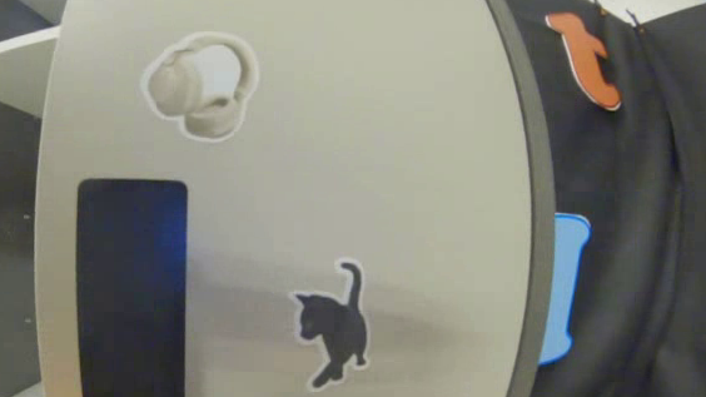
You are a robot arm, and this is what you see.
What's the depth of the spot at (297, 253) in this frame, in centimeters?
The depth is 14.2 centimeters.
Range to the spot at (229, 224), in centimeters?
Depth: 13.4 centimeters.
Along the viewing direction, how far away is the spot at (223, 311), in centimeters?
Estimated at 12.8 centimeters.
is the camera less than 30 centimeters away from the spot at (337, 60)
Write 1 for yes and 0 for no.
1
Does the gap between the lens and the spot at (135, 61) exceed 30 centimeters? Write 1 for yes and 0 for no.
0
